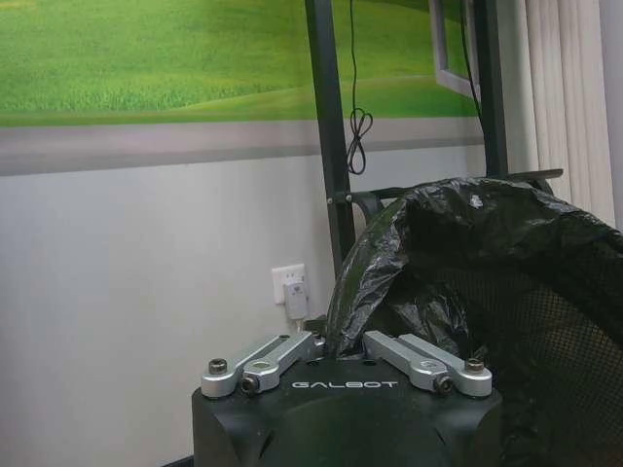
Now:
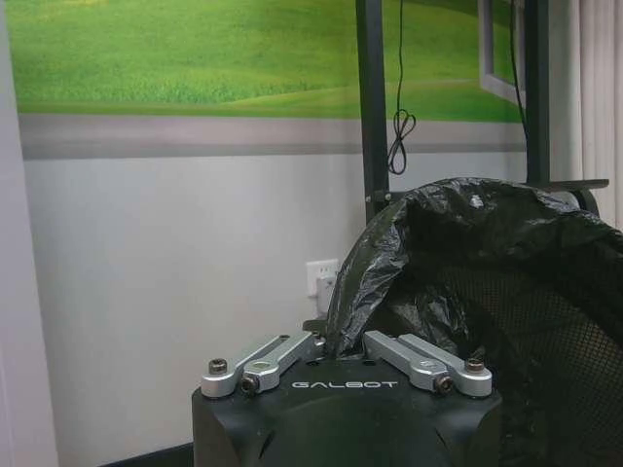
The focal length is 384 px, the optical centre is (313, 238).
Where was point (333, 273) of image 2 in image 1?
[299, 279]
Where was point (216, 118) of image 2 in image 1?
[166, 125]
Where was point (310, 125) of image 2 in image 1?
[266, 128]
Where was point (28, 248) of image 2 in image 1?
out of view
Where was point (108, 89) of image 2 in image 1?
[44, 99]
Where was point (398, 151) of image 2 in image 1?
[357, 150]
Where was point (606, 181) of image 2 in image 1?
[561, 171]
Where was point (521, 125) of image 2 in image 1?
[477, 119]
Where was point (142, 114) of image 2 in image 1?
[85, 124]
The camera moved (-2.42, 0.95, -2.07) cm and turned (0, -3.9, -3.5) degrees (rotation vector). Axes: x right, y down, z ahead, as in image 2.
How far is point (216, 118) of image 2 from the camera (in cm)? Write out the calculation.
Match in image 1: (166, 125)
Lens distortion: small
Without the rotation = (166, 125) rotated by (0, 3.9, 3.5) degrees = (202, 120)
Disparity in x = 202 - 216 = -14 px
Pixels from centre = 202 - 313 = -111 px
Depth = (focal length · move right - pixels from centre · move ahead) / disparity = (384 · (-2.42) - (-111) · (-2.07)) / (-14) = (-929.28 - 229.77) / (-14) = -1159.05 / (-14) = 82.8 cm
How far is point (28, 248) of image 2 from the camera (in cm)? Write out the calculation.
Match in image 1: out of view, so can't triangulate
Depth by eye ≈ 49.9 cm
